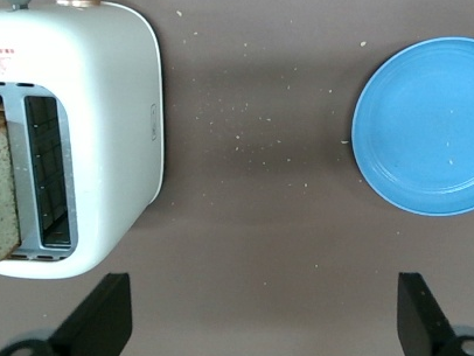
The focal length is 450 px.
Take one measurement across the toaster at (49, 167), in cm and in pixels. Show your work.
Physical size ≈ 22.2 cm
Opposite edges: (43, 6), (54, 277)
Apparent size = sqrt((54 - 43)^2 + (277 - 6)^2) = 271 px
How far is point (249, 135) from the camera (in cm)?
51.0
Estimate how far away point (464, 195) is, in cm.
51.0
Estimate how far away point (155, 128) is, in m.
0.47
